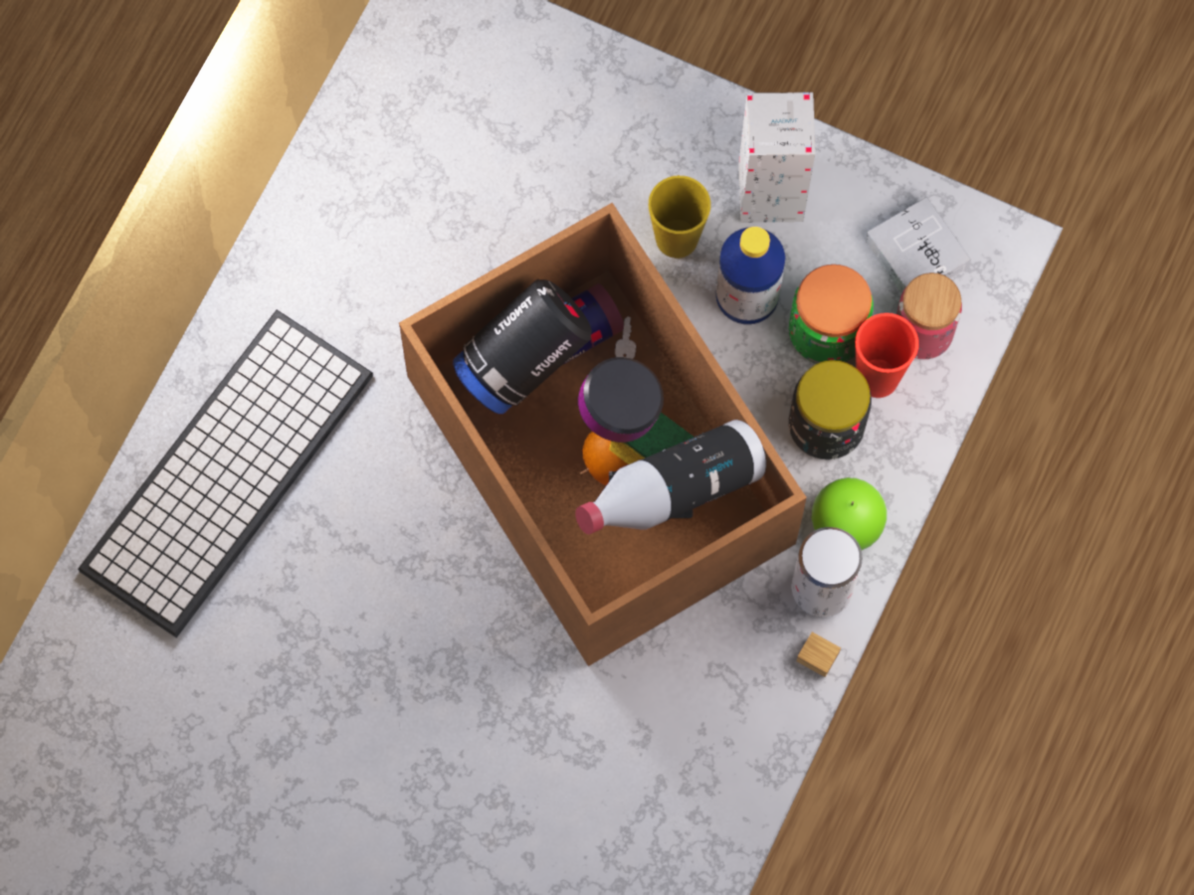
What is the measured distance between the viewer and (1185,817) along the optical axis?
167.38 inches

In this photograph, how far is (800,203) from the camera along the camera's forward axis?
3.498 meters

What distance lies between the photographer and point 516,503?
327.0 centimetres

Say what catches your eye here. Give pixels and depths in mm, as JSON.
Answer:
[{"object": "can", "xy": [620, 399], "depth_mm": 3329}]

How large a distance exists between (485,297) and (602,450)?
20.4 centimetres

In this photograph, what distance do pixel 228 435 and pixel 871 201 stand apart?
75.4 cm

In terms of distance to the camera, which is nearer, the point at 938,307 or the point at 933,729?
the point at 938,307

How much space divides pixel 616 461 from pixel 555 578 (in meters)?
0.183

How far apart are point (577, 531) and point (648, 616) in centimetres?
14.7

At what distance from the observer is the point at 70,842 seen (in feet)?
10.932

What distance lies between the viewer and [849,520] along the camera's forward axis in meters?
3.369

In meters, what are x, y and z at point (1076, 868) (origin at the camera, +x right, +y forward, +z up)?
(0.631, 4.230, -0.555)

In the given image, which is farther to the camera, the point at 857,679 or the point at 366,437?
the point at 857,679

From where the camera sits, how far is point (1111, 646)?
432.3 centimetres

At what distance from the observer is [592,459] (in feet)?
11.163

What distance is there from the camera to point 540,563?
330.9 centimetres

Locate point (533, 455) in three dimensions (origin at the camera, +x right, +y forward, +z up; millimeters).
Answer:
(-68, 3462, -9)
